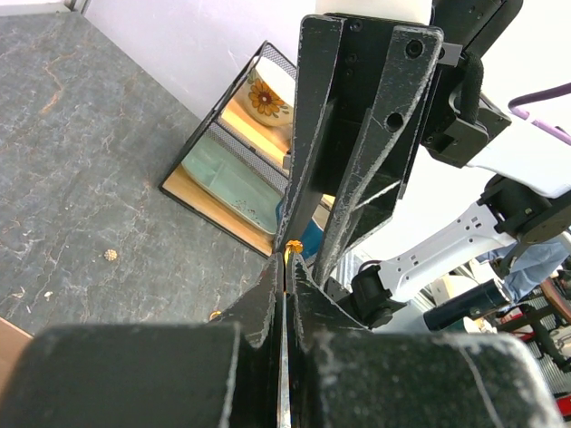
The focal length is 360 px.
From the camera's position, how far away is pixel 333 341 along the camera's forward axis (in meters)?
0.033

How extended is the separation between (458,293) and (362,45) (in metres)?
1.011

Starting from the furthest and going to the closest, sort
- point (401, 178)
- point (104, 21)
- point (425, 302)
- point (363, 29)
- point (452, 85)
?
point (425, 302)
point (104, 21)
point (452, 85)
point (401, 178)
point (363, 29)

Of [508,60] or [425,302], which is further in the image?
[425,302]

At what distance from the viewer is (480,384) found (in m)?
0.030

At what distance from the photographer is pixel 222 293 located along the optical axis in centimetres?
53.2

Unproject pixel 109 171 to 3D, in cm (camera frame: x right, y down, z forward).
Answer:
(-25.9, -6.2, 52.1)

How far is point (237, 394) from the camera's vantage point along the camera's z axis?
4.0cm

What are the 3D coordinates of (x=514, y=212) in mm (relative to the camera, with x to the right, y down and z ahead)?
(293, -2, 448)

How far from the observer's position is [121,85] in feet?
2.155

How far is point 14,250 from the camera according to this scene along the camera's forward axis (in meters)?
0.373

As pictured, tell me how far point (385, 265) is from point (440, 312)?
38.9 cm

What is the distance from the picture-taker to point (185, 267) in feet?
1.686

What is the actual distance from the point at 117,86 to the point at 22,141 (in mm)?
241

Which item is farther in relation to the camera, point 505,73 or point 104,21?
point 104,21

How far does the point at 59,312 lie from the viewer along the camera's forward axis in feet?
1.210

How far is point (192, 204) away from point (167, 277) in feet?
0.482

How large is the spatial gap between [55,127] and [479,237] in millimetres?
609

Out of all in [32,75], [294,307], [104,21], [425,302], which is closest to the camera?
[294,307]

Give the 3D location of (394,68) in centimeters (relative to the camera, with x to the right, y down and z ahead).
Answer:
(4.9, -6.6, 15.9)

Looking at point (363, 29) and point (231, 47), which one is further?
point (231, 47)

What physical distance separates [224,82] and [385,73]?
2.215 feet

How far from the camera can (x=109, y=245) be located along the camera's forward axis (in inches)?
17.79
